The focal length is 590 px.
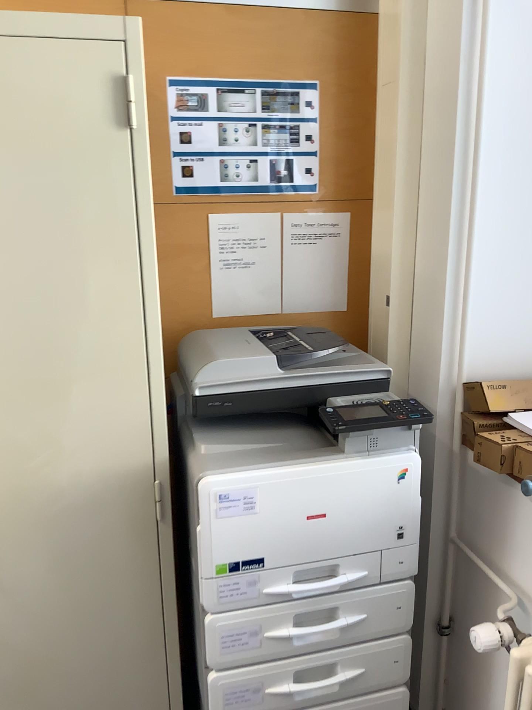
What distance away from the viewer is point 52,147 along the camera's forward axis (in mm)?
1063

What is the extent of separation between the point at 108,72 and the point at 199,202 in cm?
61

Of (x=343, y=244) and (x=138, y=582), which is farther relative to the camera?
(x=343, y=244)

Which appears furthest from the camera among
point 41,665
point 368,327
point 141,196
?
point 368,327

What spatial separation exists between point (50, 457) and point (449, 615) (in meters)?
1.20

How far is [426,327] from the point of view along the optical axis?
152 centimetres

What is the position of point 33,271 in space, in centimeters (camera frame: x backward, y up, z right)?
(-110, 14, -43)

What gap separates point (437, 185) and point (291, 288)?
533mm

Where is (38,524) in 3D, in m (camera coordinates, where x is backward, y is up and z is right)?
(-1.22, -0.36, -0.47)

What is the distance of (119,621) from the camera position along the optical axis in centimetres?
131

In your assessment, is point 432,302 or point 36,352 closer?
point 36,352

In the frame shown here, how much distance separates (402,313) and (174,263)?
0.65m

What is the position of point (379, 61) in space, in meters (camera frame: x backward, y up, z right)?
(-1.64, 0.79, 0.32)

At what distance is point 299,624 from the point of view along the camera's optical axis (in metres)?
1.31

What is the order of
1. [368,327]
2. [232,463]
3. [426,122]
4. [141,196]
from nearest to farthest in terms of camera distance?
[141,196], [232,463], [426,122], [368,327]

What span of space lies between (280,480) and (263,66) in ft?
3.64

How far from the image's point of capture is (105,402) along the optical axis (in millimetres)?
1191

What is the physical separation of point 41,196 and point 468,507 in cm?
126

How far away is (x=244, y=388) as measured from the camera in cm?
130

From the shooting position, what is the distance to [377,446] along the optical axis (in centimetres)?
126

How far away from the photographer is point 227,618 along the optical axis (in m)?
1.24

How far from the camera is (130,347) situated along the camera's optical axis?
118 cm

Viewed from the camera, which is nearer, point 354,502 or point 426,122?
point 354,502
